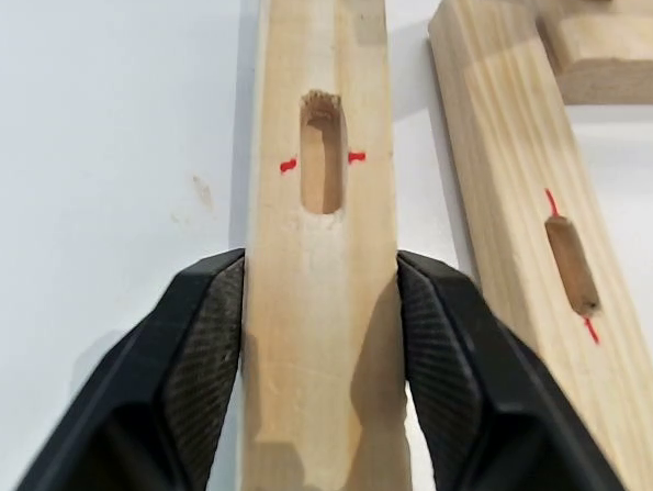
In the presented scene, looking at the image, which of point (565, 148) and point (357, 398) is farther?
point (565, 148)

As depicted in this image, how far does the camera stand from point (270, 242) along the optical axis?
0.292 feet

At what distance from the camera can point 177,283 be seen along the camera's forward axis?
7.1cm

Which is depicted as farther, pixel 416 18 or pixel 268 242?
pixel 416 18

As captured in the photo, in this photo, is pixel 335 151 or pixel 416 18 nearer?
pixel 335 151

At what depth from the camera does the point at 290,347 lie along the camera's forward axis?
0.262 ft

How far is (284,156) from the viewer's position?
96 millimetres

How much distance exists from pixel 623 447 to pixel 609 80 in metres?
0.133

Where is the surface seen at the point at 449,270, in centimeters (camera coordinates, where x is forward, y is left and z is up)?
(7.8, -2.9, -0.6)

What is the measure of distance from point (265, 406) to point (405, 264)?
1.93 inches

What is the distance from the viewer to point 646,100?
0.147 metres

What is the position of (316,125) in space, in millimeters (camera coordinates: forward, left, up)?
(106, 3, 38)

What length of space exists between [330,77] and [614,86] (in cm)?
12.2

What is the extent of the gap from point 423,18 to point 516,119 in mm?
76

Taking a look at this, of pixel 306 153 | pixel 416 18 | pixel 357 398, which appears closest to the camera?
pixel 357 398

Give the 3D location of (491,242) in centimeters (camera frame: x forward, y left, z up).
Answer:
(10.9, -5.3, 0.1)

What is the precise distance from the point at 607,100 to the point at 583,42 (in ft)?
0.113

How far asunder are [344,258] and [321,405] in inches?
1.44

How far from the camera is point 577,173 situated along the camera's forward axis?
11.1cm

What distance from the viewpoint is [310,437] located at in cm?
7.6

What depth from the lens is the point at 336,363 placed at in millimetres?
80

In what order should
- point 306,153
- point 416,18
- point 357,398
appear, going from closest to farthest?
point 357,398
point 306,153
point 416,18

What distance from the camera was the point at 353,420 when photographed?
0.078 m
